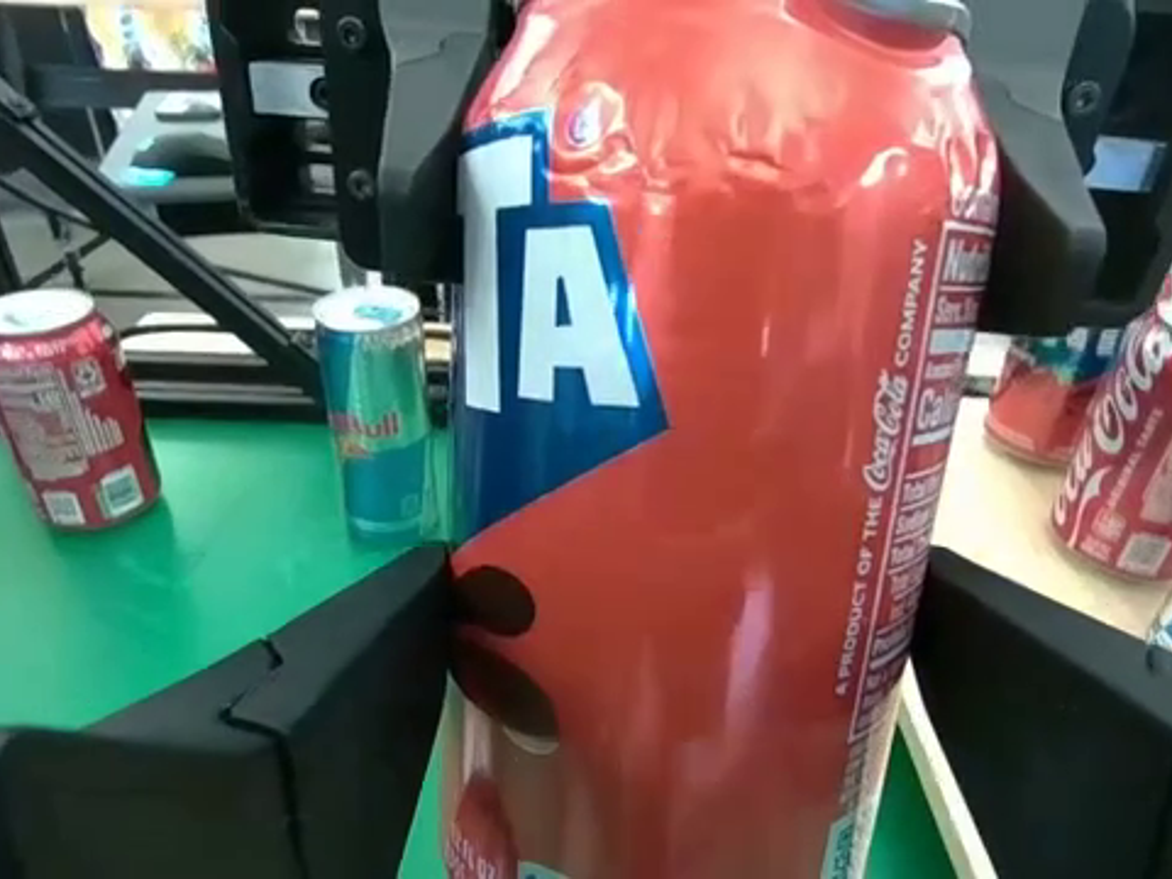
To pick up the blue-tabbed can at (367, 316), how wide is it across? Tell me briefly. About 1.9 inches.
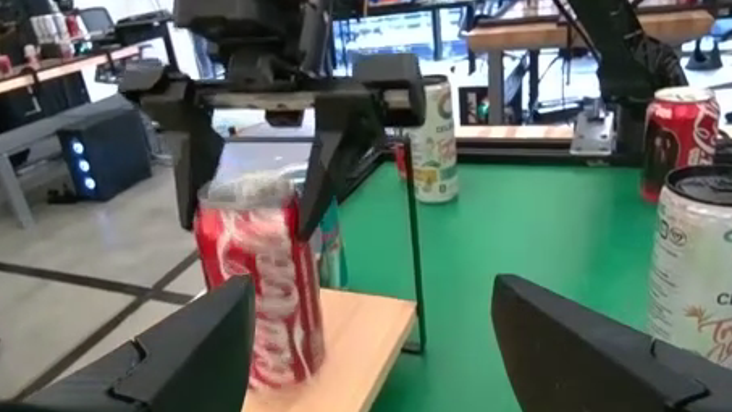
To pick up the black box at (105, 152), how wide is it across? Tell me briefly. About 19.2 inches.
